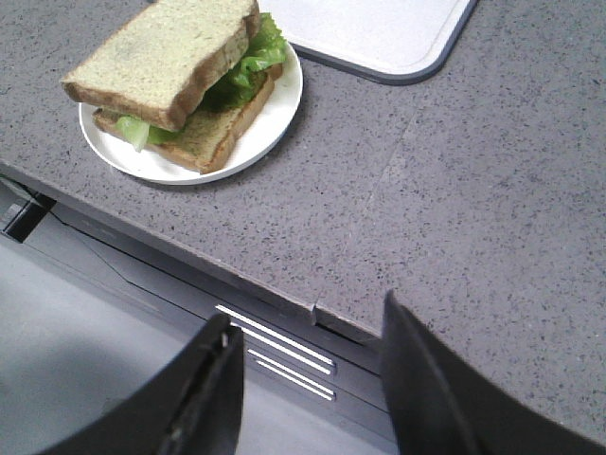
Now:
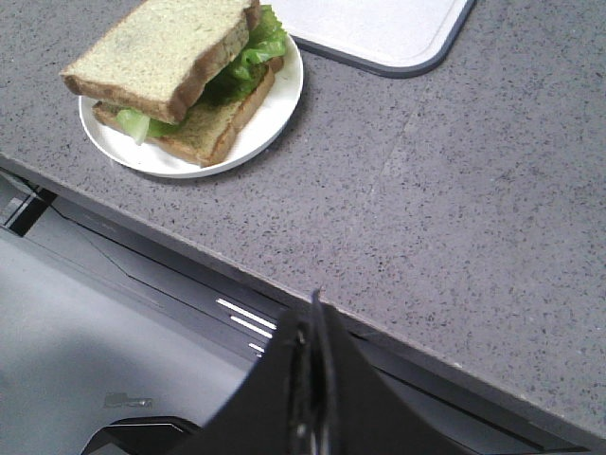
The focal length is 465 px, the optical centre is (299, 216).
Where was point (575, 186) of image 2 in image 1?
[573, 193]
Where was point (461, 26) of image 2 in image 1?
[459, 33]
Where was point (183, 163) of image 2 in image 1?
[182, 170]
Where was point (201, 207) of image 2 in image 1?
[200, 213]
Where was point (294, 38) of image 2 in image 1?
[293, 45]
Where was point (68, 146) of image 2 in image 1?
[68, 153]
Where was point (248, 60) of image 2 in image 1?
[248, 67]
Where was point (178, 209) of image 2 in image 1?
[177, 215]
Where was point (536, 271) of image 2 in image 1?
[535, 278]
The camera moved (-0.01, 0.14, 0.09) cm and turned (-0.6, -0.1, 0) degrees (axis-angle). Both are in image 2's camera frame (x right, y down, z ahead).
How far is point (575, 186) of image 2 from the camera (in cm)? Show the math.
Same point in image 1: (573, 193)
Lens distortion: small
Corrected for the turn = (573, 193) rotated by (0.6, 0.1, 0) degrees = (574, 188)
Parallax in y = 188 - 186 = 2 px, too small to triangulate
Depth by eye: about 33.6 cm
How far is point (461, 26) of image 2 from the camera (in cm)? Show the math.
Same point in image 1: (459, 33)
Lens distortion: small
Corrected for the turn = (459, 33) rotated by (0.6, 0.1, 0) degrees = (461, 27)
Parallax in y = 27 - 26 = 1 px, too small to triangulate
Depth by eye: about 41.5 cm
